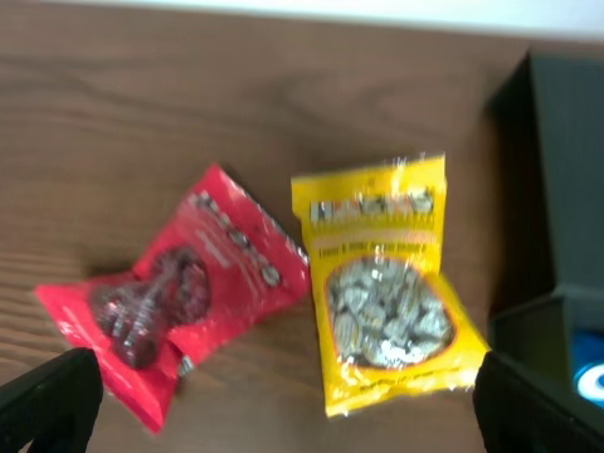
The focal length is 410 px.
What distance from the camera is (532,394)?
7.6 cm

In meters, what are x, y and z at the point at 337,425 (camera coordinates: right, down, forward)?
(0.023, 0.132, 0.270)

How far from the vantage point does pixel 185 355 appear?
0.27 meters

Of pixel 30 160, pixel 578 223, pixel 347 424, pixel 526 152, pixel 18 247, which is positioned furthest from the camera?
pixel 526 152

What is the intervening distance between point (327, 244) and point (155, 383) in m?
0.14

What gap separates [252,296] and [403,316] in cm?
10.0

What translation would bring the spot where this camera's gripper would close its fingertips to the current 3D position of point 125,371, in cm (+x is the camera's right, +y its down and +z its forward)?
(-9.8, 5.1, 13.8)

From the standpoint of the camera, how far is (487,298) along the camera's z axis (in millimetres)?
308

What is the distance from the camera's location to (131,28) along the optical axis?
1.301 feet

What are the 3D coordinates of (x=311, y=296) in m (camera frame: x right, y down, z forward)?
(0.007, 0.051, 0.301)

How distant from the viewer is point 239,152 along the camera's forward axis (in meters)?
0.35

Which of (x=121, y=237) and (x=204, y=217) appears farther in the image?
(x=121, y=237)

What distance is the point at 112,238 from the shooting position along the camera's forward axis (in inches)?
12.26

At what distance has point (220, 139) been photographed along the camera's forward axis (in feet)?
1.15

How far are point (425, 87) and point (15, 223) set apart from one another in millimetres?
371

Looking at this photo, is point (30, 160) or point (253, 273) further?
point (30, 160)

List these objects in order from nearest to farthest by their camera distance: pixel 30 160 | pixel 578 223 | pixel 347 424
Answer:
pixel 578 223, pixel 347 424, pixel 30 160

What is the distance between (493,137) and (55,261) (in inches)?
14.80

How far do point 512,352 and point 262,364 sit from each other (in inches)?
6.60

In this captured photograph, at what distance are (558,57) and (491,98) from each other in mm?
88

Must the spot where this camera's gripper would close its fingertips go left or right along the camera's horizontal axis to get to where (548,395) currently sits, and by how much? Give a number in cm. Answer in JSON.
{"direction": "right", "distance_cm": 4.8}

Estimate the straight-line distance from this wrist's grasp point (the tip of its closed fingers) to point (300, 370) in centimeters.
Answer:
19.8

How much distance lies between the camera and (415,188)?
0.30 metres

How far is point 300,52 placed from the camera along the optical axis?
39.4cm

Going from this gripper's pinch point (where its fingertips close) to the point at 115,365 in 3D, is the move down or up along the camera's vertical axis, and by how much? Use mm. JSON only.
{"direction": "down", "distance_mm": 48}

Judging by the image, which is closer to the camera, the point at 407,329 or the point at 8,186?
the point at 407,329

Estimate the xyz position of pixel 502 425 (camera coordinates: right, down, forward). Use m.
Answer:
(0.041, 0.041, 0.086)
